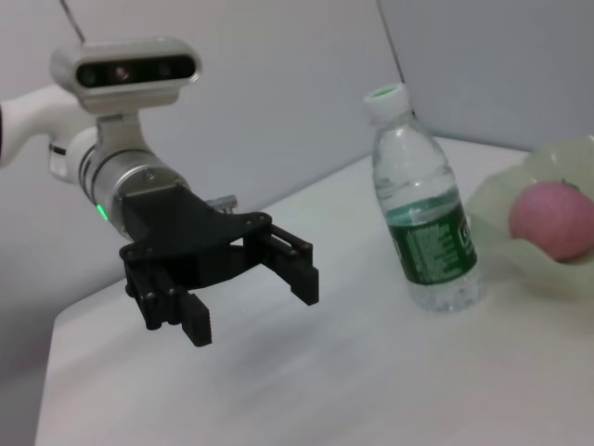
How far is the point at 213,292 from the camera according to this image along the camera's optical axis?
644 mm

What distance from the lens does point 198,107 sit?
2.551 feet

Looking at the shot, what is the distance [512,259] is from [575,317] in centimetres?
5.6

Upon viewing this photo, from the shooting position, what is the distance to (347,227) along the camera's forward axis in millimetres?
670

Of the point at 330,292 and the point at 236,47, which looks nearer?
the point at 330,292

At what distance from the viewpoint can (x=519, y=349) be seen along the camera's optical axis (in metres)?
0.380

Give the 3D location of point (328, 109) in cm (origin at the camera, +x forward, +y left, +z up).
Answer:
(84.1, -3.7, 17.2)

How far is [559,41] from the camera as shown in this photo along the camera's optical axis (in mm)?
548

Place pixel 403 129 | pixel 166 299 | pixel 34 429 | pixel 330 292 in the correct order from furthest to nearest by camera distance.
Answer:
pixel 34 429
pixel 330 292
pixel 403 129
pixel 166 299

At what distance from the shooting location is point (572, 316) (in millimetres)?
391

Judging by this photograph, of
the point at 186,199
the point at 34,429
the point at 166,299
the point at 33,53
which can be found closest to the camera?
the point at 166,299

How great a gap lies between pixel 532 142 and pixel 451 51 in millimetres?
157

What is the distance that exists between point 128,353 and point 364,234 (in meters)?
0.282

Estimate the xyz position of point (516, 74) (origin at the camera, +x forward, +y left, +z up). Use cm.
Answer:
(62.7, -23.6, 16.5)

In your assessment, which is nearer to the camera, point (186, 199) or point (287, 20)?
point (186, 199)

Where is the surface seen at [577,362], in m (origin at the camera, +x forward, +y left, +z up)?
(0.351, -0.170, -0.086)

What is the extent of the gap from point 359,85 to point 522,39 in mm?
293

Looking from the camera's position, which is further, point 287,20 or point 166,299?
point 287,20

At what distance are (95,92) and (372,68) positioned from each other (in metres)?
0.604

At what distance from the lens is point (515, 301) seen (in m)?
0.428

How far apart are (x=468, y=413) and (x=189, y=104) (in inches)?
22.46

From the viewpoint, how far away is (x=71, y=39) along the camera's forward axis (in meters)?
0.719

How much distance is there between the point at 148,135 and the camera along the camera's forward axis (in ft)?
2.503
